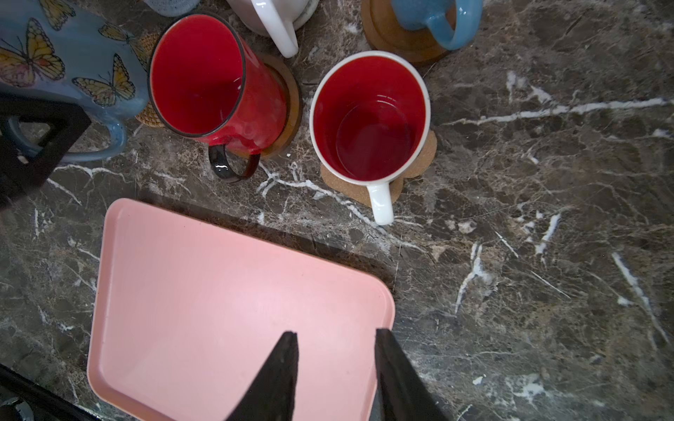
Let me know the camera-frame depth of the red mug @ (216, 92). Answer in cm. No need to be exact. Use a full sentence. The range from the camera to the red mug @ (216, 92) is 25 cm.
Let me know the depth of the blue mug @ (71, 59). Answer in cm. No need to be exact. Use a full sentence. The range from the camera to the blue mug @ (71, 59) is 19 cm.
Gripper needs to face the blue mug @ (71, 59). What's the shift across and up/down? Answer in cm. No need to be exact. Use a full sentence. The planar move that aligns the end effector with the blue mug @ (71, 59) is 21 cm to the left and 10 cm up.
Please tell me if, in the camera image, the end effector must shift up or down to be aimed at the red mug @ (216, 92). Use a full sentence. Going by the hand-eye camera, the hand must shift toward the red mug @ (216, 92) up.
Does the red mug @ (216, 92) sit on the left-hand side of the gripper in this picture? yes
